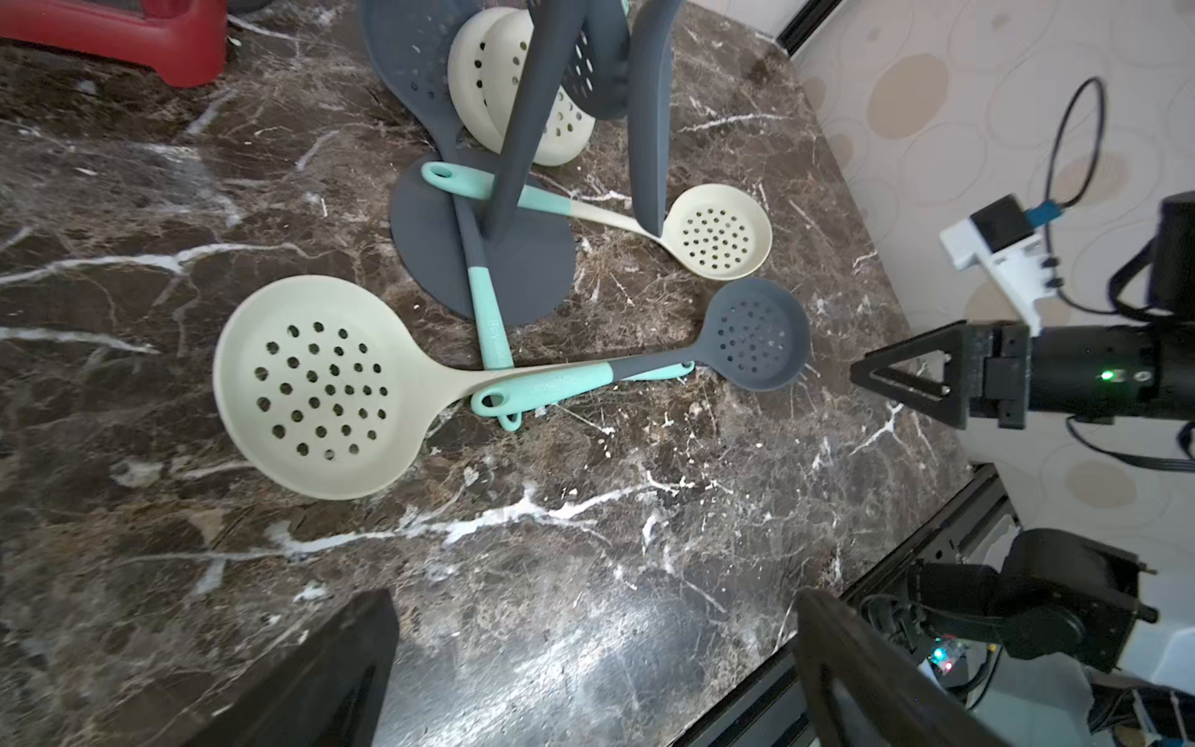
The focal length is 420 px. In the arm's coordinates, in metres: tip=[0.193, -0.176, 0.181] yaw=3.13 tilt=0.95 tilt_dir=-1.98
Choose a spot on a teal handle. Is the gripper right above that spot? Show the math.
Teal handle: pixel (470, 182)
Where the gripper would land: (448, 573)
Gap right in the picture ≈ -0.018 m, ignoring height (the point only appears right of the landing spot because of the viewpoint)
Gap up in the picture ≈ 0.234 m
Picture right, in the arm's axes = (cos(yaw), sin(yaw)) = (cos(3.13), sin(3.13)) = (-1.000, 0.012)
Picture up, in the arm's axes = (-sin(yaw), cos(yaw)) = (-0.012, -1.000)
Move = gap right · picture right + gap up · picture up = -0.018 · (-1.000, 0.012) + 0.234 · (-0.012, -1.000) = (0.015, -0.234) m
New position = tip + move = (0.193, -0.176) + (0.015, -0.234) = (0.208, -0.410) m
Length of the move = √(0.015² + (-0.234)²) = 0.234 m
Lined up (within 0.02 m)? 0.234 ≥ 0.02, so no
